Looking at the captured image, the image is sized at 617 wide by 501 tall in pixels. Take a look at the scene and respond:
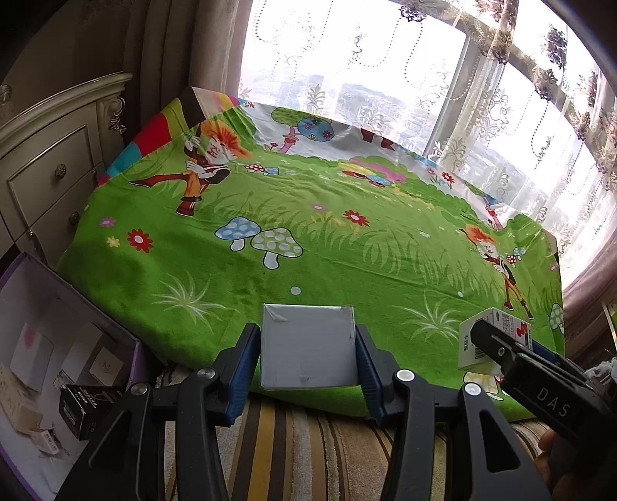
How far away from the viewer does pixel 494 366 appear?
4.64 inches

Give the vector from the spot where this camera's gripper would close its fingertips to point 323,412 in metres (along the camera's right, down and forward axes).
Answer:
(0.015, 0.076, 0.026)

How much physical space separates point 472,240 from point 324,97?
20.79 inches

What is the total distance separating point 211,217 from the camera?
0.279 metres

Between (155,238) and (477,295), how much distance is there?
44.0cm

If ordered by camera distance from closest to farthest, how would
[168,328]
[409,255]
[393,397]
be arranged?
1. [393,397]
2. [168,328]
3. [409,255]

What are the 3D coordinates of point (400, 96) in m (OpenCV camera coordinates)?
(0.276, -0.484, 0.507)

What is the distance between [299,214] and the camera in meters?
0.318

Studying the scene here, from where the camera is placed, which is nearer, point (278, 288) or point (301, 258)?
point (278, 288)

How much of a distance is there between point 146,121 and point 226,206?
365 mm

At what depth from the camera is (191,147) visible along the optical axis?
1.134 feet

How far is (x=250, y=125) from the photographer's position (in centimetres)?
47.5

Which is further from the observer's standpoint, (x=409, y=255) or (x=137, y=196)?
(x=409, y=255)

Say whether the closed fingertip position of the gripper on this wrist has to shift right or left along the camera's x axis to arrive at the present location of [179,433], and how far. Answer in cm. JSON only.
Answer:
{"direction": "left", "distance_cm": 3.4}

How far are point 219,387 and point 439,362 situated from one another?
222 mm

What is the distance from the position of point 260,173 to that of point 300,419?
37.1cm

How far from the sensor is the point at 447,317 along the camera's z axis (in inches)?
9.75

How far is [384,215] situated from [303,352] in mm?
330

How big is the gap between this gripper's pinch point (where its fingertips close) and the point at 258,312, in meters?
0.084

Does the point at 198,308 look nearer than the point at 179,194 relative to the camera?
Yes

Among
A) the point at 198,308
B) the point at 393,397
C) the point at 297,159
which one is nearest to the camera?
the point at 393,397

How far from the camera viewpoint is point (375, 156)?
55.7cm

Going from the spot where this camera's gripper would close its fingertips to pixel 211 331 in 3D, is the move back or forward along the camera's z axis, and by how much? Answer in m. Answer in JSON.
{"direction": "forward", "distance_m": 0.050}

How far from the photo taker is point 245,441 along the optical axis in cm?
11.1

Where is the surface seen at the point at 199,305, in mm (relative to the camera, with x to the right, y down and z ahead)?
(-93, 34, 195)

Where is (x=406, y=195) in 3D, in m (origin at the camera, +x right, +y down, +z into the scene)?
(0.221, -0.152, 0.462)

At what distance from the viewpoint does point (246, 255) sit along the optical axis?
9.63 inches
